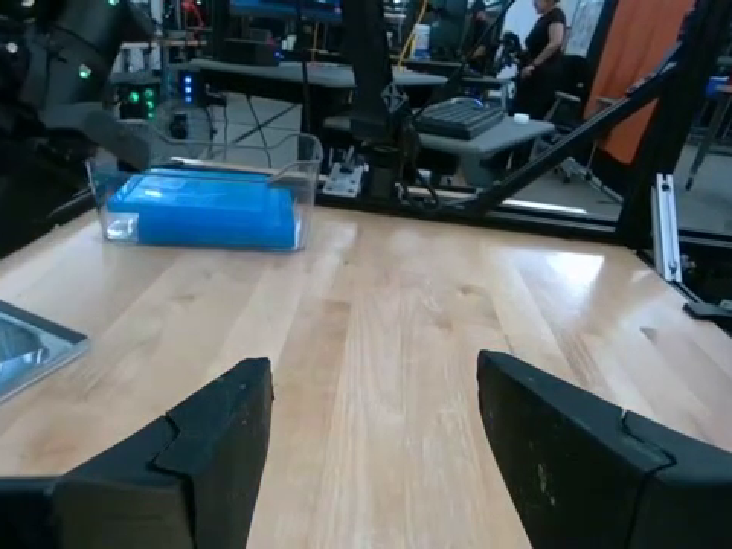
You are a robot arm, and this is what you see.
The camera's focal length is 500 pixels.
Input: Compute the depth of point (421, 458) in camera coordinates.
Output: About 0.296 m
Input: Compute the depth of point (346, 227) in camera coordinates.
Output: About 0.658 m
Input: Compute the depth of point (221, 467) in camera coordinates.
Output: About 0.070 m
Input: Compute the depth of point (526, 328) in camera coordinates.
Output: About 0.470 m
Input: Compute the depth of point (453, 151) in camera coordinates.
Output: About 0.964 m
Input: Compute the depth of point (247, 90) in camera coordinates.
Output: About 1.179 m
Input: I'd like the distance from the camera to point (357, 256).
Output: About 0.570 m
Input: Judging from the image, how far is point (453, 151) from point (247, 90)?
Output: About 0.544 m
